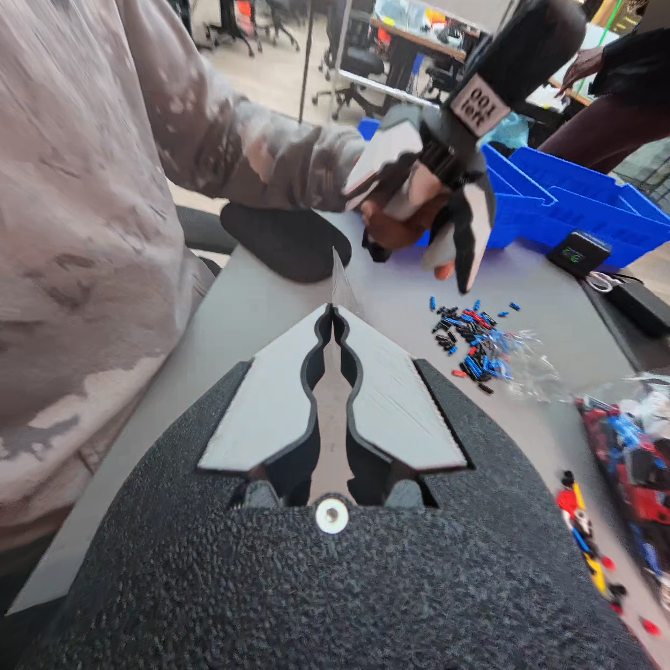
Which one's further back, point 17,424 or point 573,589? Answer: Point 17,424.
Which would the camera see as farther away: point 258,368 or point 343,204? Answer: Point 343,204.
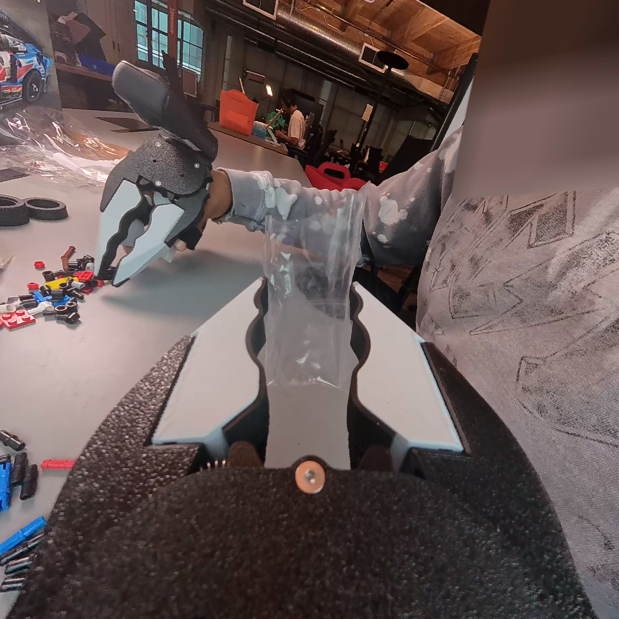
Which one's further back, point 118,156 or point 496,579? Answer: Point 118,156.
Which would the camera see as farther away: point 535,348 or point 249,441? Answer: Point 535,348.
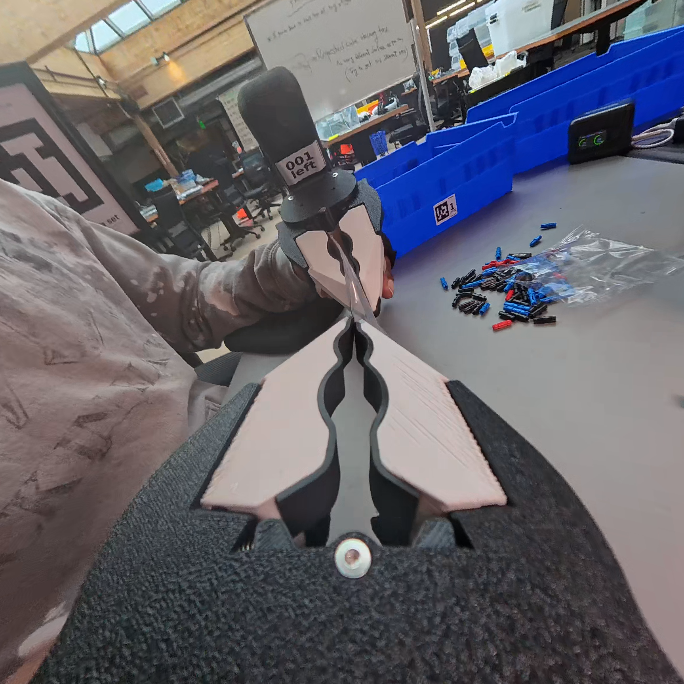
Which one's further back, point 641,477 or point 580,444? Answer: Point 580,444.
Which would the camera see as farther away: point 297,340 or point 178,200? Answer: Point 178,200.
